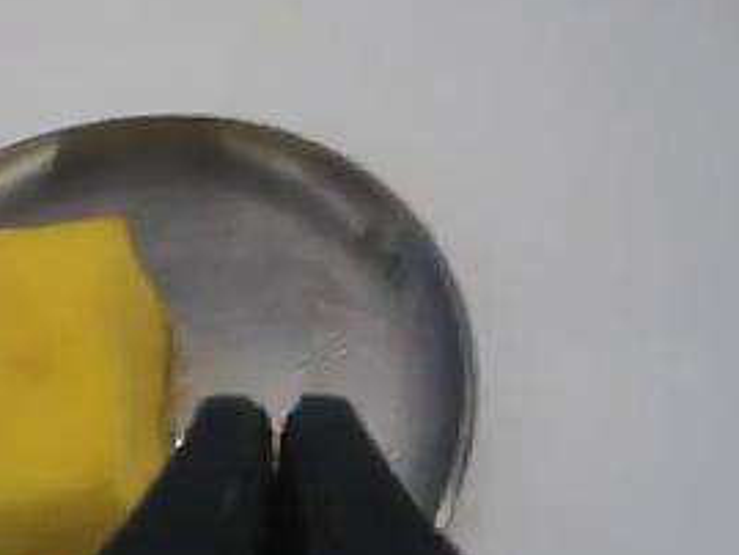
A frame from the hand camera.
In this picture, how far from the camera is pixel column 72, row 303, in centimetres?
40.7
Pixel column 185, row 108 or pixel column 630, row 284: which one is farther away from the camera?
pixel column 185, row 108
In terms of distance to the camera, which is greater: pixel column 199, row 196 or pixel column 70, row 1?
pixel column 70, row 1
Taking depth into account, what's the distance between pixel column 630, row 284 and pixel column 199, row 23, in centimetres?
23.2
